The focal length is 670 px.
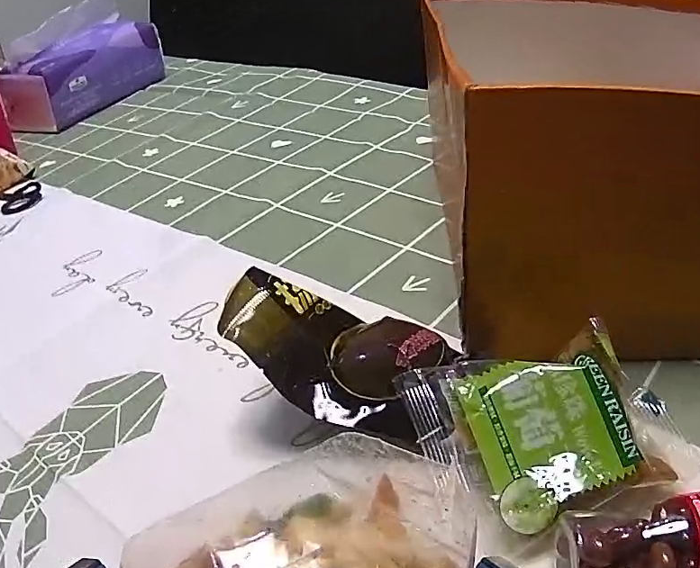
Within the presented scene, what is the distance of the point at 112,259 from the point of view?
0.378m

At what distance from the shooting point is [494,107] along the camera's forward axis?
0.211 meters

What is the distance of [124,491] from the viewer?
0.760 ft

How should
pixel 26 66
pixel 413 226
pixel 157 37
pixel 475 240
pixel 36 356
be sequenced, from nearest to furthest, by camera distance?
1. pixel 475 240
2. pixel 36 356
3. pixel 413 226
4. pixel 26 66
5. pixel 157 37

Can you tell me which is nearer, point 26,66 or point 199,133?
point 199,133

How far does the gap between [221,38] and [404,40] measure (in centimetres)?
24.2

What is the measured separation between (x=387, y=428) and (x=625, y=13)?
1.039 ft

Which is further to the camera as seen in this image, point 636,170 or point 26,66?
point 26,66

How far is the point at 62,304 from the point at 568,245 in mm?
259

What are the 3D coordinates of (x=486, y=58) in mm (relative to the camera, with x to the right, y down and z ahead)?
(87, -144, 405)

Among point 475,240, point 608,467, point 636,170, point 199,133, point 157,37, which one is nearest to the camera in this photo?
point 608,467

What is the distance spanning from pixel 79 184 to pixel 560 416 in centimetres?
40.7

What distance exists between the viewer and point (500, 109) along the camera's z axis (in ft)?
0.690

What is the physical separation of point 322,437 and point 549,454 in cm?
8.7

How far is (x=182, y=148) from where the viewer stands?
0.509 meters

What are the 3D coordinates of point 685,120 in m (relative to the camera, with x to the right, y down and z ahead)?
(0.114, -0.060, 0.205)

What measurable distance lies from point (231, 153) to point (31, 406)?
10.45 inches

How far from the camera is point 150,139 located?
541 mm

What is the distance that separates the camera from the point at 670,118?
206 mm

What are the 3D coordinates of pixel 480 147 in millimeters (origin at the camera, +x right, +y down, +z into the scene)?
(43, -46, 219)

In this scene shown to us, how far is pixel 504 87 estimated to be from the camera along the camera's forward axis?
0.679 ft

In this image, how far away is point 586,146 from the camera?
0.215 metres

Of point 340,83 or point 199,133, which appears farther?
point 340,83
